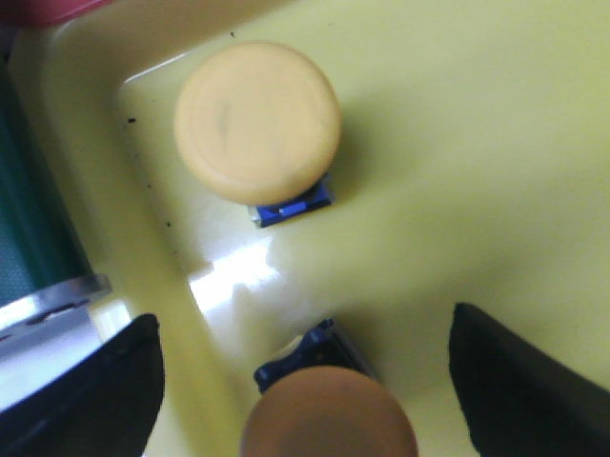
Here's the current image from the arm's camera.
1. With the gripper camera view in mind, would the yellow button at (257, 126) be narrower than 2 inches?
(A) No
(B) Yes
(B) Yes
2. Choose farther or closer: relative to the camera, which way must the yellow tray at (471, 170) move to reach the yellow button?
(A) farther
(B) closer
(B) closer
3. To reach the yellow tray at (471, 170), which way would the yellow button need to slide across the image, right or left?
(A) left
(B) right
(B) right
